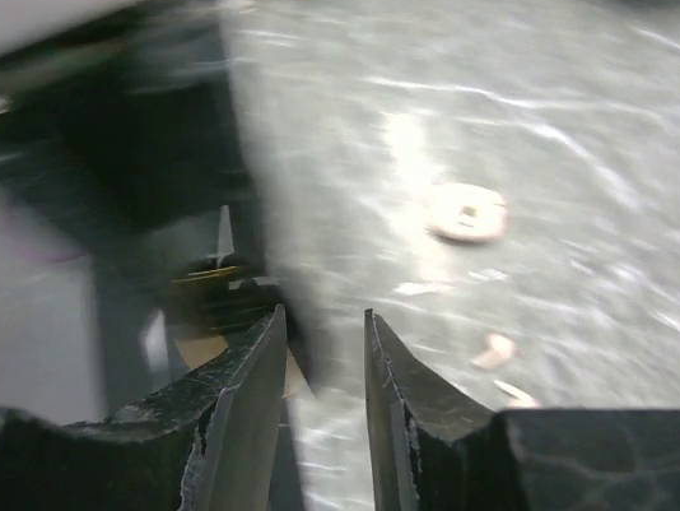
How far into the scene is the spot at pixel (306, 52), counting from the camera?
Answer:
The camera is 47.0 cm from the spot at pixel (306, 52).
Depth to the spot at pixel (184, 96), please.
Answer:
The spot at pixel (184, 96) sits about 13.0 cm away.
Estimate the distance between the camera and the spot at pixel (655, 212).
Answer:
Depth: 41.8 cm.
